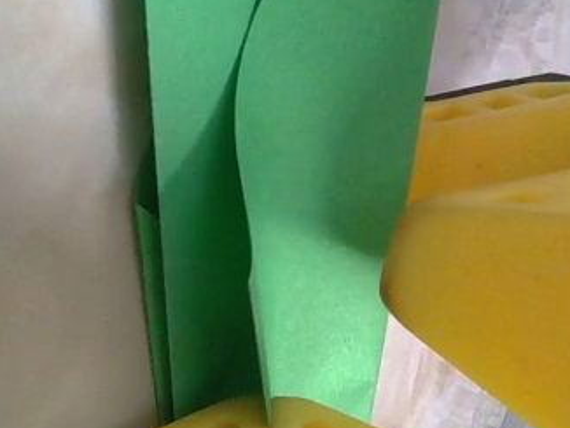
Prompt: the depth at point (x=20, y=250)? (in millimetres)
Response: about 63 mm

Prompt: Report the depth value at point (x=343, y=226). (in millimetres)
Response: about 98 mm

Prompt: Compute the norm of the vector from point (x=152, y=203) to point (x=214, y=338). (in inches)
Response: about 0.8 in

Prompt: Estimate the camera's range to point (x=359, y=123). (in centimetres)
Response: about 9.2 cm

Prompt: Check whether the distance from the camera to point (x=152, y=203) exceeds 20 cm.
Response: no

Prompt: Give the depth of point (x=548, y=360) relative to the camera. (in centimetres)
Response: about 7.9 cm

